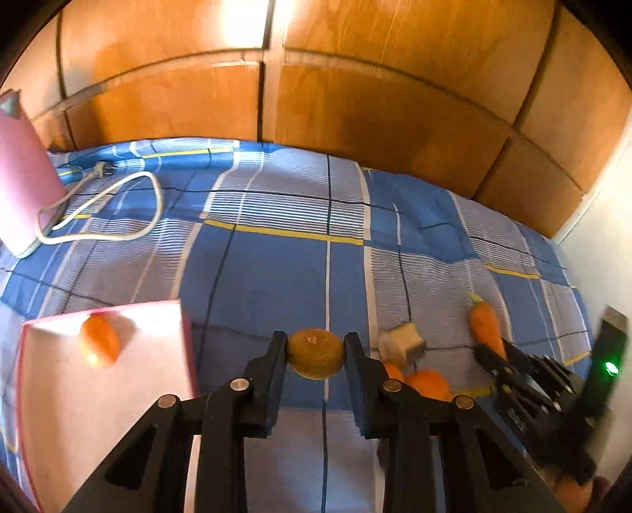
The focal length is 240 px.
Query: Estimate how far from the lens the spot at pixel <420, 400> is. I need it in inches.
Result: Around 2.6 inches.
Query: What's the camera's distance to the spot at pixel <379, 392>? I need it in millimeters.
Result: Depth: 74 millimeters.
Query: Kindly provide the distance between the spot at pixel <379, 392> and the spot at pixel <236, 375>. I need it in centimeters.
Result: 11.6 centimeters or so.
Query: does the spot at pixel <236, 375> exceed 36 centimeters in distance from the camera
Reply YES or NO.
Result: NO.
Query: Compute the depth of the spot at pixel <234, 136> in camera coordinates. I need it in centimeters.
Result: Approximately 31.3 centimeters.
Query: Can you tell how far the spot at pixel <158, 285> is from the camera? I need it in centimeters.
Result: It's 18.2 centimeters away.
